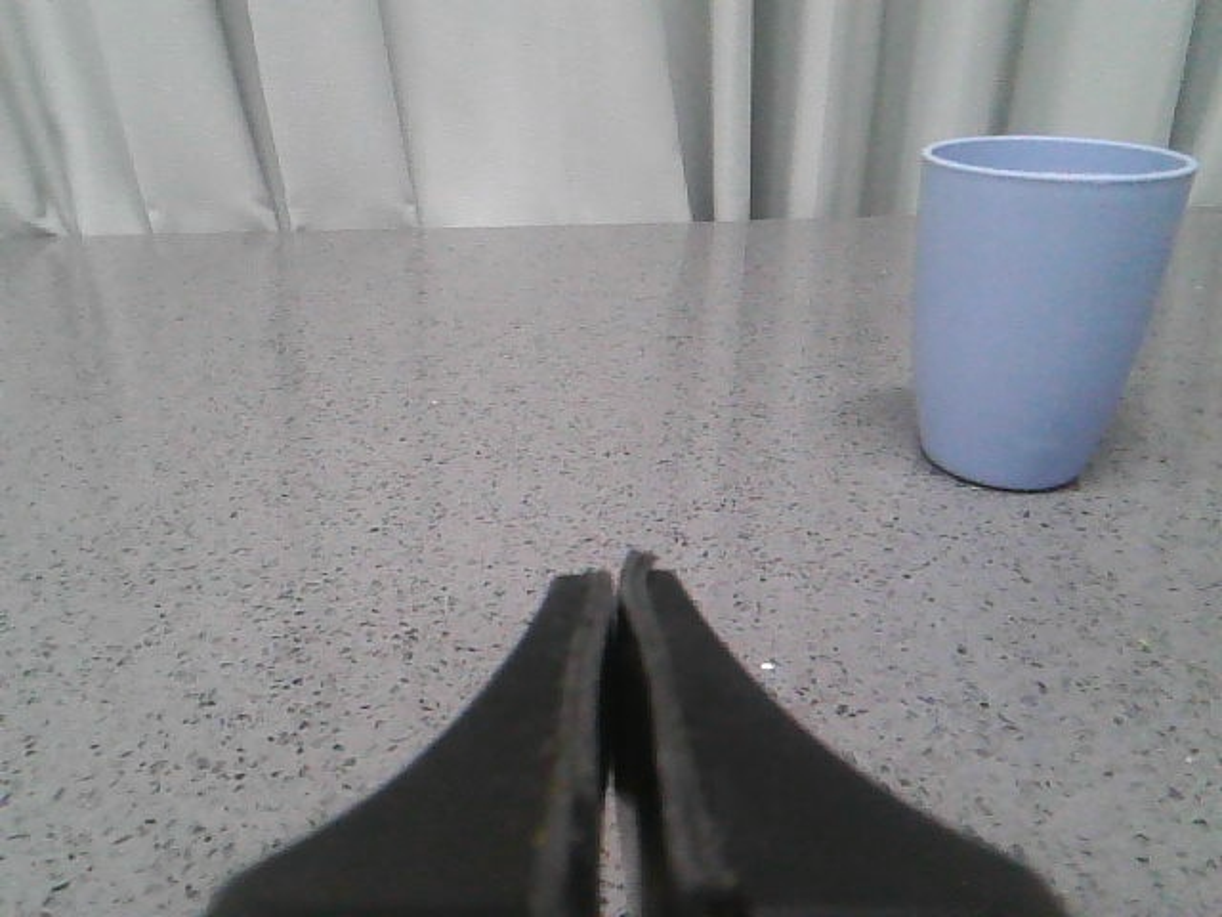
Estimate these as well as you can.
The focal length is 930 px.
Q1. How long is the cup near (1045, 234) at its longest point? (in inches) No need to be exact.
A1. 5in

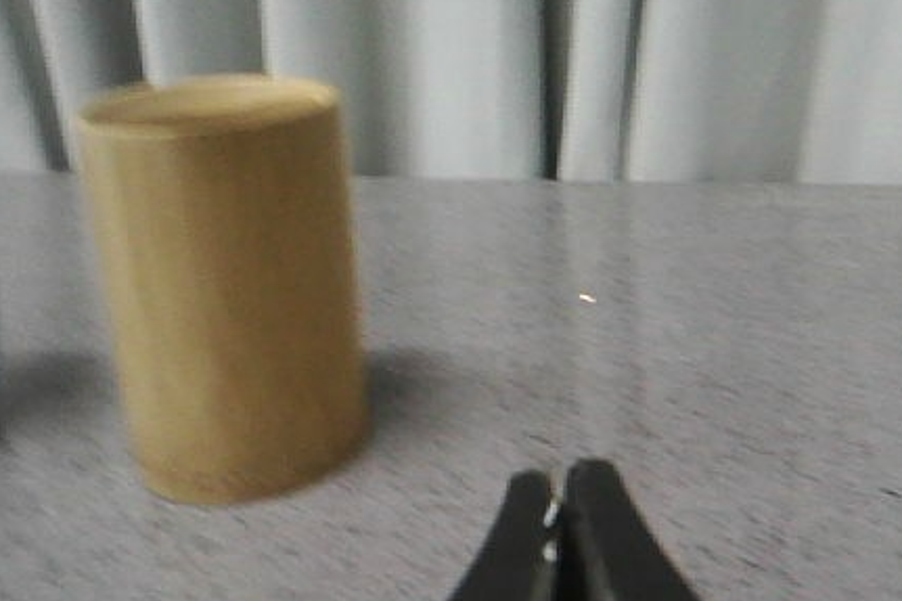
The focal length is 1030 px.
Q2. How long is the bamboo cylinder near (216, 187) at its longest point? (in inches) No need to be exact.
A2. 6in

